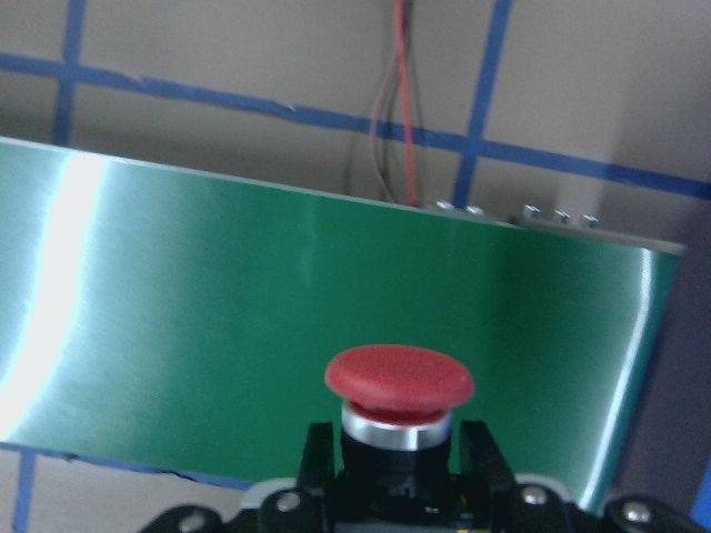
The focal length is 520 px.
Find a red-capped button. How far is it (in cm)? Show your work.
Pixel: (406, 382)
Edges: (325, 378), (474, 386)
Span in pixels = sqrt((474 - 325)^2 + (386 - 378)^2) = 149 px
Physical span: about 4.2 cm
Distance from the camera = focal length * physical span / span in pixels = 520 * 4.2 / 149 = 14.7 cm
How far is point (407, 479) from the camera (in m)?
0.133
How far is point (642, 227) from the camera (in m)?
0.309
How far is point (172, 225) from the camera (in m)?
0.240
